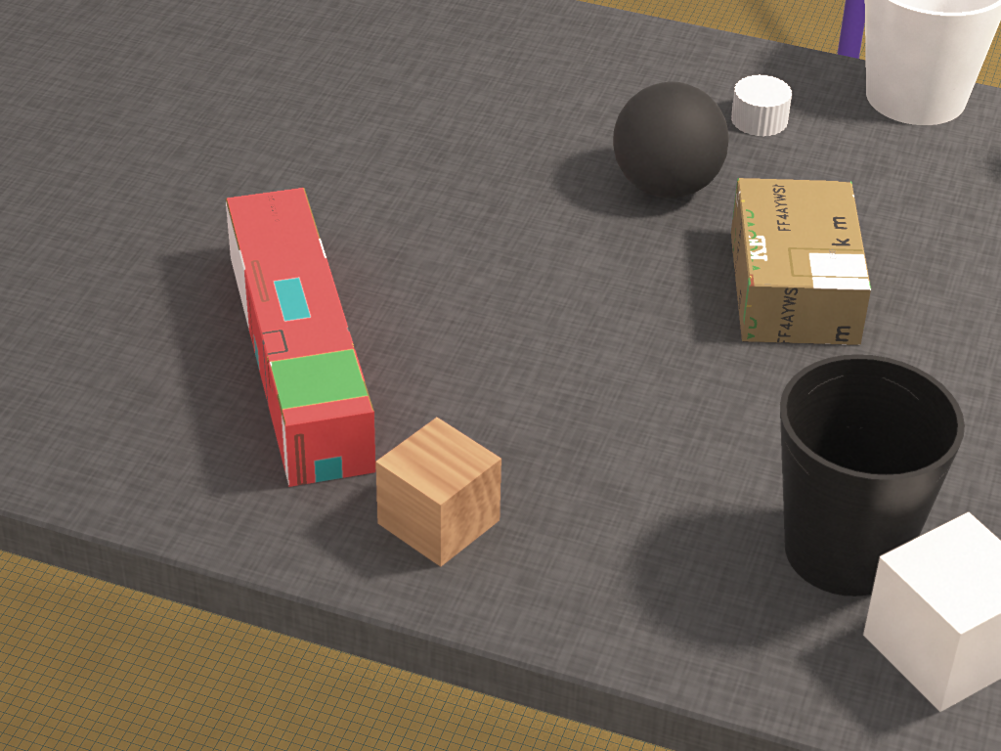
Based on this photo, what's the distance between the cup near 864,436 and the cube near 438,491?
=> 20.6cm
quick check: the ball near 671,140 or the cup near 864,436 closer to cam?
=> The cup
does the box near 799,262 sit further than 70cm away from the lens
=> Yes
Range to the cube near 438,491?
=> 93.2cm
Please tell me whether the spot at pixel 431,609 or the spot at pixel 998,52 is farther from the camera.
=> The spot at pixel 998,52
